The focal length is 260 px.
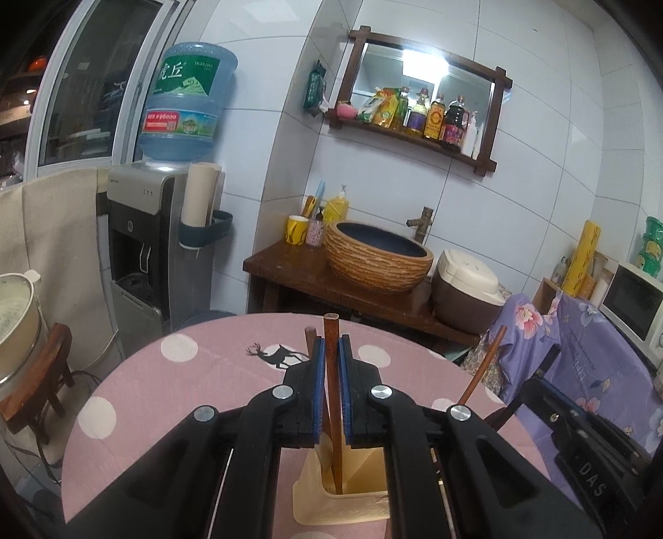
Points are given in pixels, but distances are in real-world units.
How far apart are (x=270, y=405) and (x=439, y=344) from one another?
787 millimetres

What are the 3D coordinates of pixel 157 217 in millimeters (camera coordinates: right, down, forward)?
(-460, -160, 541)

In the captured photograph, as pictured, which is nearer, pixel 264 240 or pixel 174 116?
pixel 174 116

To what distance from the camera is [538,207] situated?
0.881 metres

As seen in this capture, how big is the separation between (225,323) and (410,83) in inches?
46.13

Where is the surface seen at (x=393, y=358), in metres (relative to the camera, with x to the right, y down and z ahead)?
(0.131, 0.171, 0.516)

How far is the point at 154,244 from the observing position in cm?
58.0

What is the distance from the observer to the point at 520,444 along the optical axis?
314mm

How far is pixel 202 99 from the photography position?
516 mm

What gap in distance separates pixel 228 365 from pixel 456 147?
1026 mm

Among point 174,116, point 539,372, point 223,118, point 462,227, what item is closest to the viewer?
point 539,372

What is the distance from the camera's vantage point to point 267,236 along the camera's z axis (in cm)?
90.3

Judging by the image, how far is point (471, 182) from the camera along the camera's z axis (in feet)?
3.083

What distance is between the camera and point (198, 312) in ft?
2.908

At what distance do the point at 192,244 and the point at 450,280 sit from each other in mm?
728

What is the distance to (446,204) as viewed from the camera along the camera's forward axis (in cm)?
100.4

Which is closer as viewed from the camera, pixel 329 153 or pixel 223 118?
pixel 223 118

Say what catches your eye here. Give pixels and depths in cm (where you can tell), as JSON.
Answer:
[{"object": "water dispenser", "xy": [145, 232]}, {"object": "cream plastic utensil holder", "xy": [352, 502]}, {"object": "pink dotted table", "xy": [166, 382], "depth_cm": 30.4}, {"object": "brown wooden utensil handle", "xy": [332, 332], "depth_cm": 11.7}]
